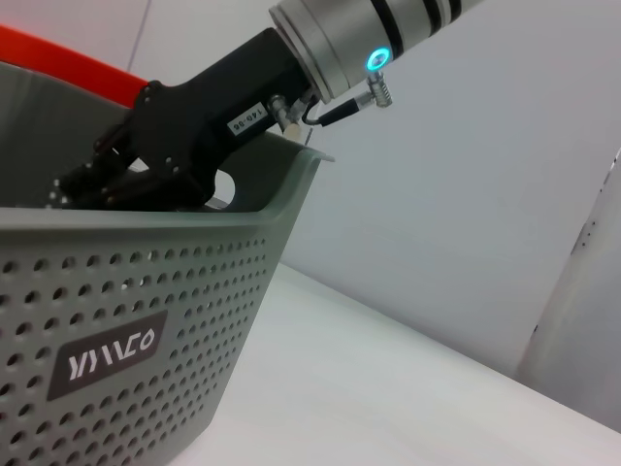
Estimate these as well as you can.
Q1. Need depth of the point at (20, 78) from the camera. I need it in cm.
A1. 42.6 cm

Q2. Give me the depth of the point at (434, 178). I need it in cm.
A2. 82.0 cm

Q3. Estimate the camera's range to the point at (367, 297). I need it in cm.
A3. 85.6 cm

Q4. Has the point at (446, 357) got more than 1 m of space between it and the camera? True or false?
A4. False

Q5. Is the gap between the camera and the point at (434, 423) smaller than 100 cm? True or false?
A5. True

